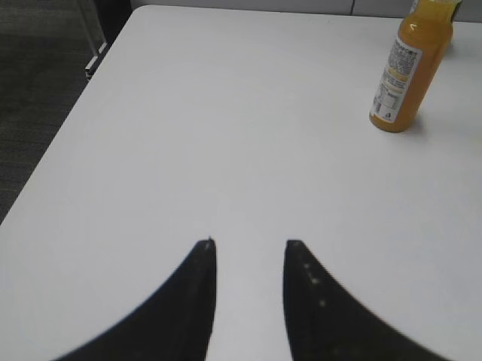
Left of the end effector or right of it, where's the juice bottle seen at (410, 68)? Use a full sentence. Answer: Aligning the TCP with the juice bottle seen at (410, 68) requires a shift to the right.
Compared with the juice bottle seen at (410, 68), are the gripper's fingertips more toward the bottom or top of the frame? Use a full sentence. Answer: The gripper's fingertips are closer to the bottom edge than the juice bottle seen at (410, 68).
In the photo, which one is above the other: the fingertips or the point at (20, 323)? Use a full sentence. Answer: The fingertips appear above the point at (20, 323) in the photo.
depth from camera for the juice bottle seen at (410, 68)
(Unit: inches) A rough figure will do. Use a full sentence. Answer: The distance between the lens and the juice bottle seen at (410, 68) is 16in.
